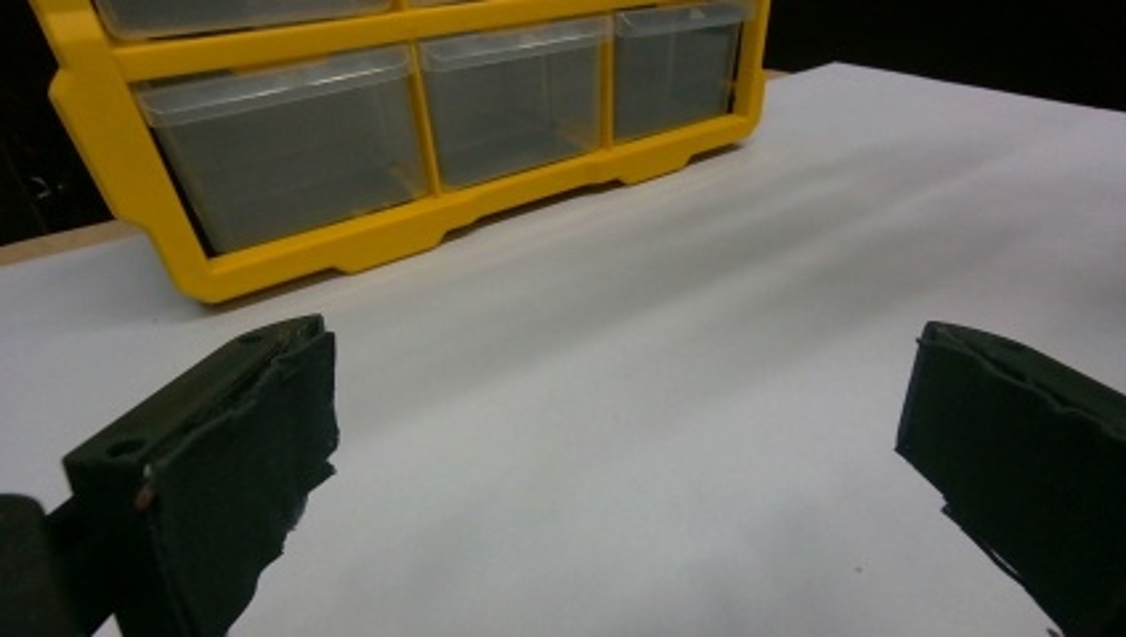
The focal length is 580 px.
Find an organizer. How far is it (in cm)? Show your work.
Location: (399, 240)
Edge pixels: (80, 152), (710, 152)
Span in the image = 710 − 80 = 630 px
True span ≈ 35.6 cm
Depth = focal length × true span / span in the image = 580 × 35.6 / 630 = 32.8 cm
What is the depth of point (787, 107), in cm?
52.1
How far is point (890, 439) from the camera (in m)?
0.203
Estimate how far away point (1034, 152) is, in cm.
41.1
